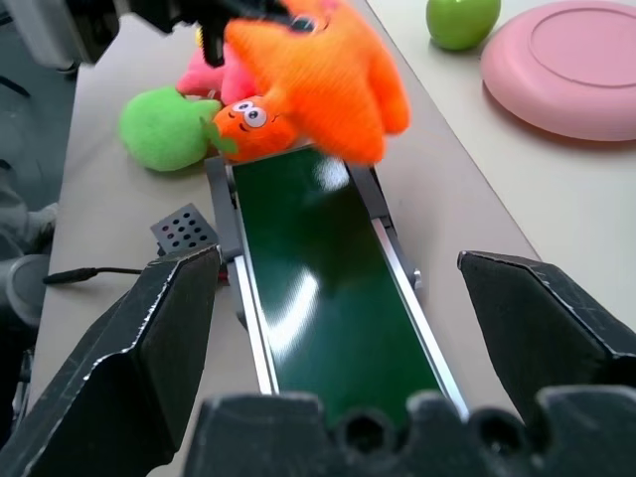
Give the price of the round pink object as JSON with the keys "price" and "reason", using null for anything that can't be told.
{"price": null, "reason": "The photo doesn't show what it cost."}
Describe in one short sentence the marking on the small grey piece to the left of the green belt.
It is dotted with small dark round holes.
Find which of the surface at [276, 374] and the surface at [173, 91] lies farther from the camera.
surface at [173, 91]
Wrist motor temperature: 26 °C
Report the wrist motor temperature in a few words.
It's 26 °C.
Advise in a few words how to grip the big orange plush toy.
Squeeze gently around its soft body.
